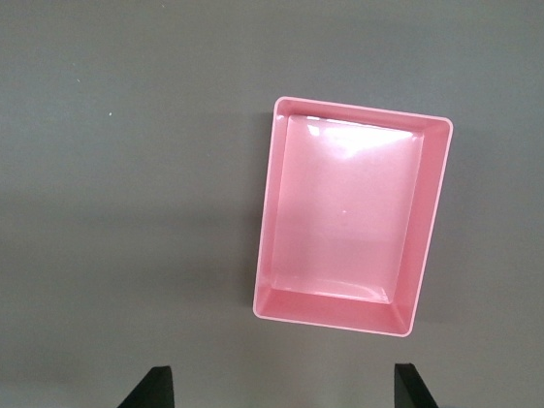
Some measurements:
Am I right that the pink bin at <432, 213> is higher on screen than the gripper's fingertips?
yes
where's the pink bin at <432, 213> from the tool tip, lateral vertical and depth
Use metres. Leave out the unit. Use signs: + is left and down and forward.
-0.19, -0.05, +0.37
